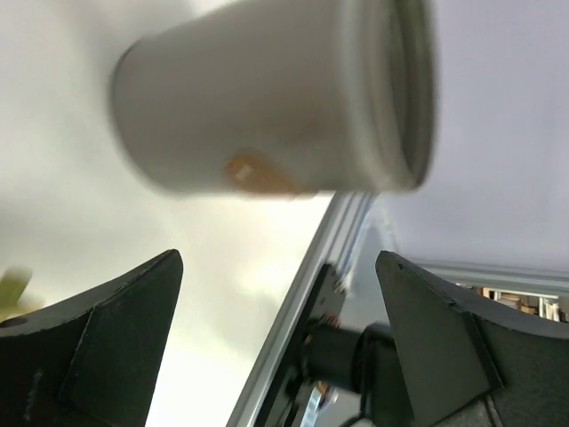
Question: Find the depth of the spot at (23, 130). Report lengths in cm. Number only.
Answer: 15.8

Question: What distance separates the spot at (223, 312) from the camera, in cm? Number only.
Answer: 27.4

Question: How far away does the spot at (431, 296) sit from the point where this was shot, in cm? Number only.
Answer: 9.8

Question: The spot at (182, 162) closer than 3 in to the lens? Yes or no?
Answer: no

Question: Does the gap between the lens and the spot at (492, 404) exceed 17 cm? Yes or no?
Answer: no

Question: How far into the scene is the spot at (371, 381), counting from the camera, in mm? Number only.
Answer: 305

